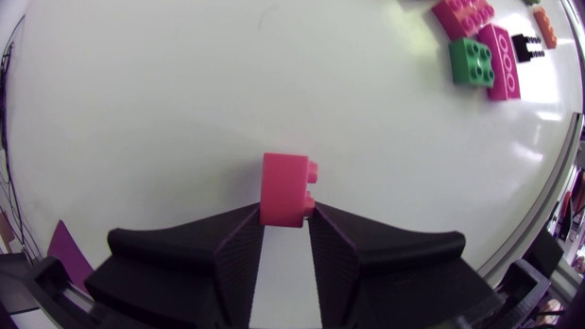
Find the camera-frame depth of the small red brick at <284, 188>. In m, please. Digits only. 0.099
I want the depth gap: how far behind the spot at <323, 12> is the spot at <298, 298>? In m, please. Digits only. 0.048
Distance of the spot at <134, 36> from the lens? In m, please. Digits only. 0.108
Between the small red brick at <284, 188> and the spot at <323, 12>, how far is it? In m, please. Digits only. 0.107
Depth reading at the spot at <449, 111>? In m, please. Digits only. 0.120
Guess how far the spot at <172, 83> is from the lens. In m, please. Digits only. 0.118
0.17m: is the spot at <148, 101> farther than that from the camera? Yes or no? no
